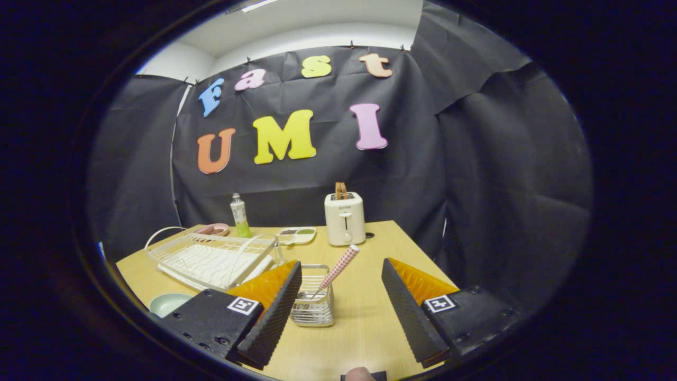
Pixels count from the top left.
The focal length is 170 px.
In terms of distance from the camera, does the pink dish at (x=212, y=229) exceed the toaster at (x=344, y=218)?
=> yep
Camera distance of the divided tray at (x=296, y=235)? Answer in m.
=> ~0.621m
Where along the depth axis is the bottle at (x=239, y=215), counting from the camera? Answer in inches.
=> ~23.1in
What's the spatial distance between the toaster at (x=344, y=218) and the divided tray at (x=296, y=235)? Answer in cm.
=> ~24.4cm
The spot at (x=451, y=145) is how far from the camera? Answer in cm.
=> ~67.9cm
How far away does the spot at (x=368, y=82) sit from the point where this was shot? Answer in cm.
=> ~76.0cm
